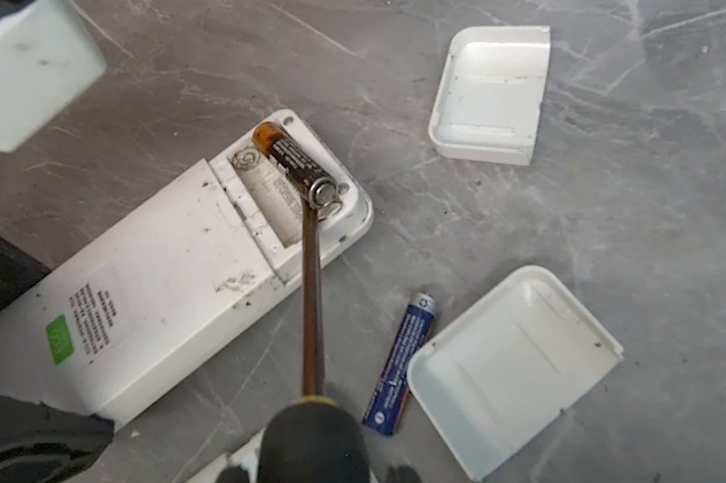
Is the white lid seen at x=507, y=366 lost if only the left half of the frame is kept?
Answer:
yes
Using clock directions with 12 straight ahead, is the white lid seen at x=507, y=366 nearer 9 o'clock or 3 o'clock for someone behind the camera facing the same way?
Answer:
3 o'clock
